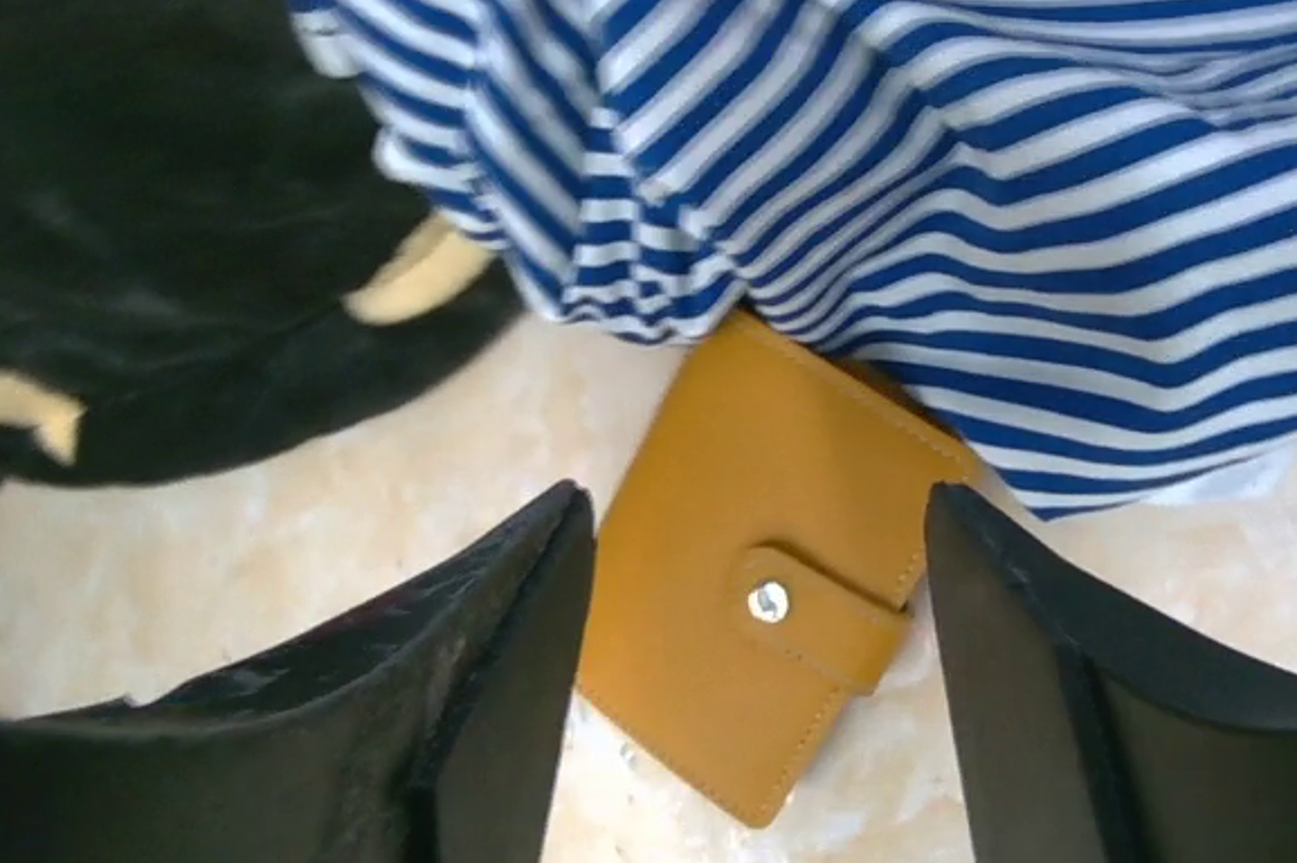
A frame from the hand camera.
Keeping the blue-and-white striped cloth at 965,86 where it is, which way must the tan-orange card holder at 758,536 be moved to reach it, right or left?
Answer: right
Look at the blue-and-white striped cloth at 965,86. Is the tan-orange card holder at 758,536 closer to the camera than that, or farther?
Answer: farther
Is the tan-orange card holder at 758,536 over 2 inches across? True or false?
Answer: True
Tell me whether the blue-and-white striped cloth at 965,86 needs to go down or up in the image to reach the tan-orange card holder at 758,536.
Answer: down
